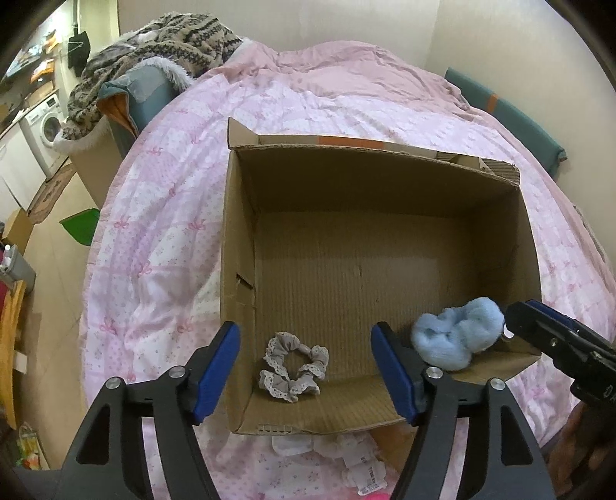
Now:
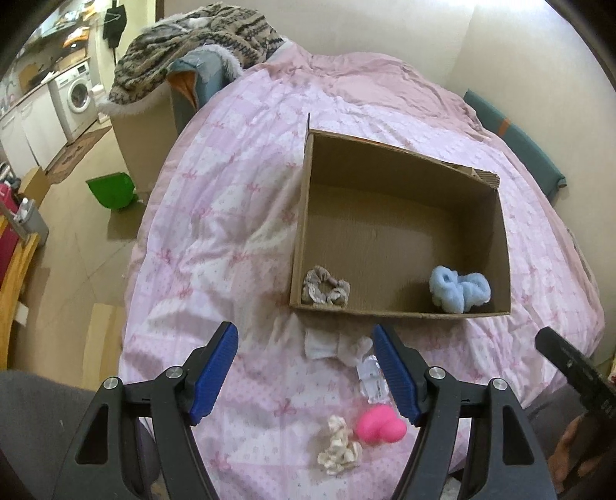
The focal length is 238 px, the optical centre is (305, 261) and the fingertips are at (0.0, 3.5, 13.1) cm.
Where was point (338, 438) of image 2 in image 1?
out of view
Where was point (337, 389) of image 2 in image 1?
[320, 479]
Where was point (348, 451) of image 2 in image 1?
out of view
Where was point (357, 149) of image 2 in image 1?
[313, 159]
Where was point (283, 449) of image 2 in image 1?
out of view
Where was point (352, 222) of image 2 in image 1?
[324, 259]
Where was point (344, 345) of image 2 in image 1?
[320, 441]
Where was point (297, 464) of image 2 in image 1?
out of view
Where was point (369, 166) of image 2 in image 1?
[336, 179]
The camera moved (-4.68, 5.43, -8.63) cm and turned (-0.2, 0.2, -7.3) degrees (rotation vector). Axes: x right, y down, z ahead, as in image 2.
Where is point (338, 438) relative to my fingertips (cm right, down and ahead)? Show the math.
Same point in image 1: out of view, so can't triangulate
Depth by eye ≈ 17.5 cm
Right of the camera ≈ 3.1 cm
Down from the camera ≈ 16.5 cm
Offset = (right, down, depth) − fingertips = (3.1, 16.5, 17.5) − (0.0, 3.5, 13.1) = (3.1, 13.0, 4.4) cm
If I closed now, would that point be between the fingertips? no
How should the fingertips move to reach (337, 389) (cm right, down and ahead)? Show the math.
Same point in image 1: (320, 479)
Lens distortion: too large to triangulate
Depth by eye ≈ 23.1 cm
Right of the camera ≈ 3.5 cm
Down from the camera ≈ 14.0 cm
Offset = (right, down, depth) − fingertips = (3.5, 14.0, 23.1) − (0.0, 3.5, 13.1) = (3.5, 10.5, 10.0) cm
If I closed now, would that point be between the fingertips? no
